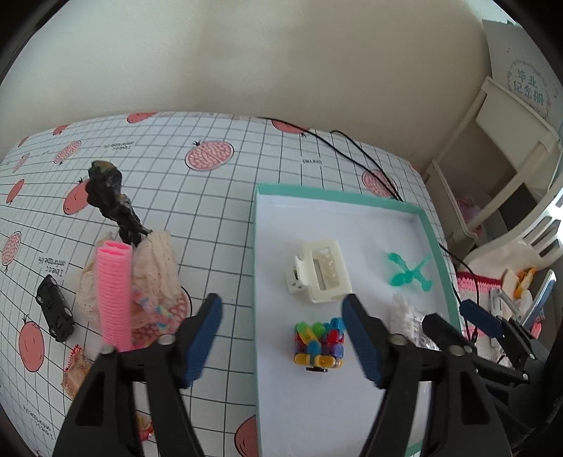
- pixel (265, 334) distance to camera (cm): 17.3
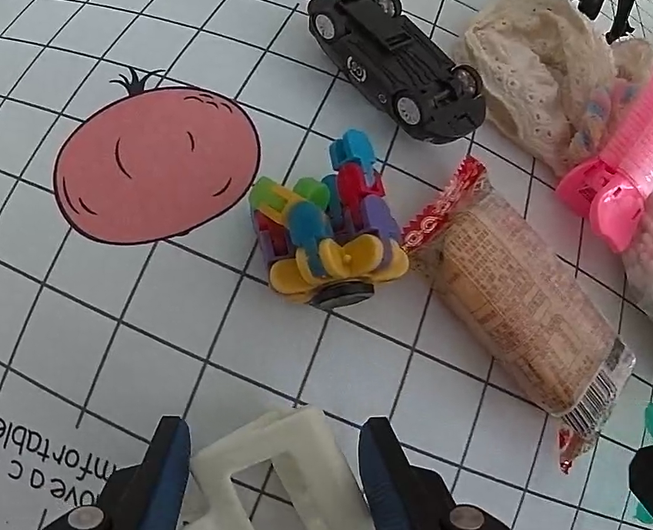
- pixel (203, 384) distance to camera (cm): 16.6
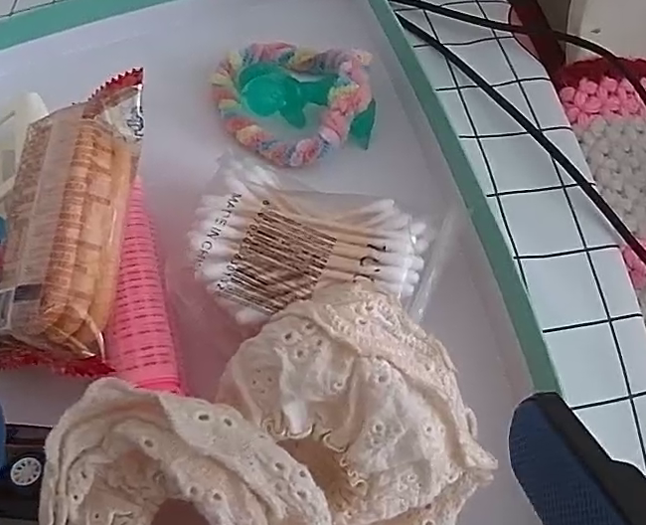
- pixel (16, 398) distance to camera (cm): 19.8
